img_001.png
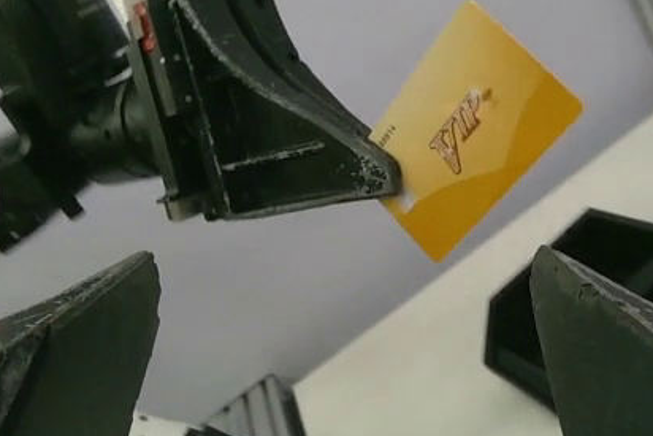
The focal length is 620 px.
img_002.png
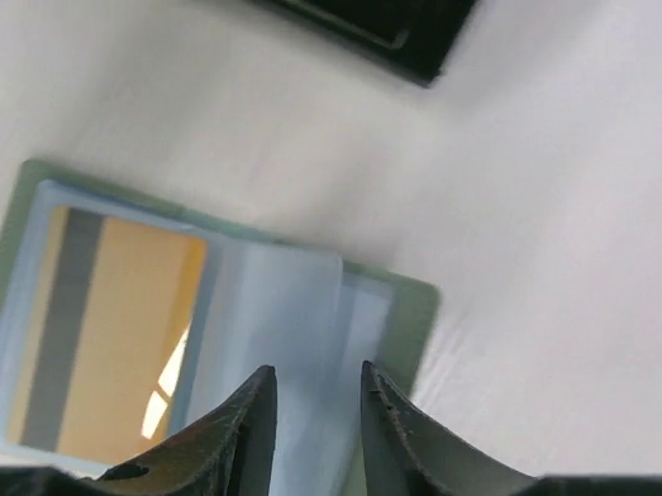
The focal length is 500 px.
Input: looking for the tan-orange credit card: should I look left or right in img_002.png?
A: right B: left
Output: B
